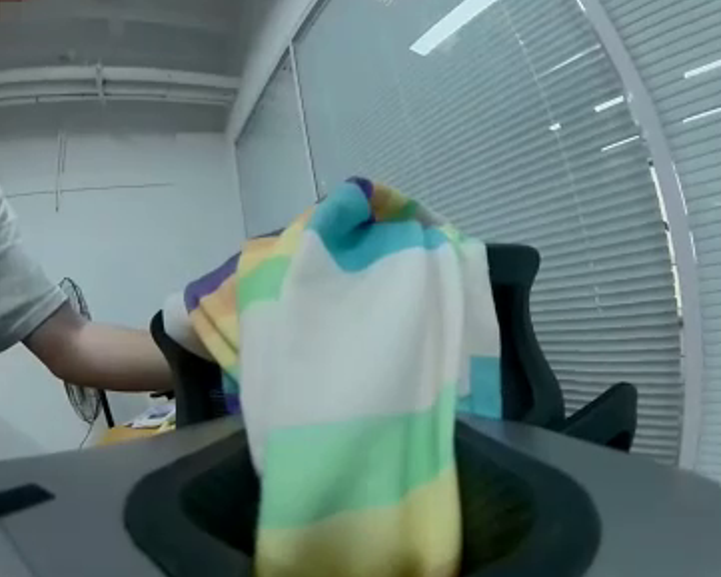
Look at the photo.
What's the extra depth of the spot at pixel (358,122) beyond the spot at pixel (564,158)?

44.6 centimetres

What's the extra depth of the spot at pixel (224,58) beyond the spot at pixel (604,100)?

160.1 centimetres

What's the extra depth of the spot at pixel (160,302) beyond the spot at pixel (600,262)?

138.8 centimetres

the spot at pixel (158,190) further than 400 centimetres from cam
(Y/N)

N

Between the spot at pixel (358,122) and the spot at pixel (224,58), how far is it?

206.9 centimetres

